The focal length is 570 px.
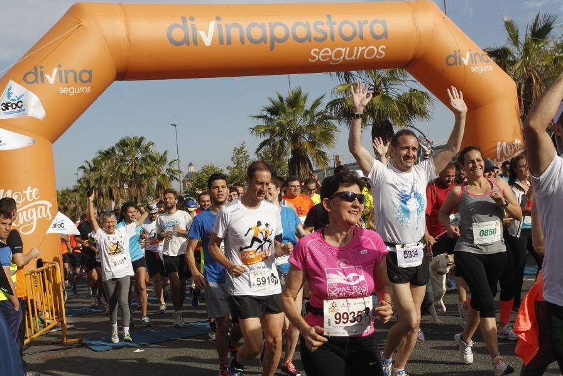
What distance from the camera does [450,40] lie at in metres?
9.55

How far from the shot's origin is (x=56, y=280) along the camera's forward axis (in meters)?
7.98

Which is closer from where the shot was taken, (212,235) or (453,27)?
(212,235)

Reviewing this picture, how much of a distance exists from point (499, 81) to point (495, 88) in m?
0.18

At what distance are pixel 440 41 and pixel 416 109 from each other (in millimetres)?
9493

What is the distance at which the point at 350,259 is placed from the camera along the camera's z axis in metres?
3.13

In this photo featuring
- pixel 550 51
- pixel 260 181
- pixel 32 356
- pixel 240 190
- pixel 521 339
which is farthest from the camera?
pixel 550 51

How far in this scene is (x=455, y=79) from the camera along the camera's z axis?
9.62 metres

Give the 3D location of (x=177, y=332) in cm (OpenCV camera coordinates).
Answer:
(-149, 208, 813)

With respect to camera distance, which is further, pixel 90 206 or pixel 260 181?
pixel 90 206

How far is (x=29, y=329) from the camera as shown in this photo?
746cm

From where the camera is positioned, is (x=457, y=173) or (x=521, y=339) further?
(x=457, y=173)

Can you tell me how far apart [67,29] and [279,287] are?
523 centimetres

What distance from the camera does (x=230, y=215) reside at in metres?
4.89

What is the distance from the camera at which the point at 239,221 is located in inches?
191

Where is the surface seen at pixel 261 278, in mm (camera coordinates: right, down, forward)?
(-175, 778, 4850)

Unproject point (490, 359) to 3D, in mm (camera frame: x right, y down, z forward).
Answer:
(1989, 1636, 5382)

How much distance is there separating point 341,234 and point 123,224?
631 cm

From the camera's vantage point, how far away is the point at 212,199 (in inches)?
235

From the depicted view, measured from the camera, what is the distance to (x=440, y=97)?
10052 mm

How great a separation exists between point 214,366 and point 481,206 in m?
3.25

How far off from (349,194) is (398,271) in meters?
1.58

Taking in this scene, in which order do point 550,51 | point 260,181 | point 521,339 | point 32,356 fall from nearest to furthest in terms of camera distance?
1. point 521,339
2. point 260,181
3. point 32,356
4. point 550,51
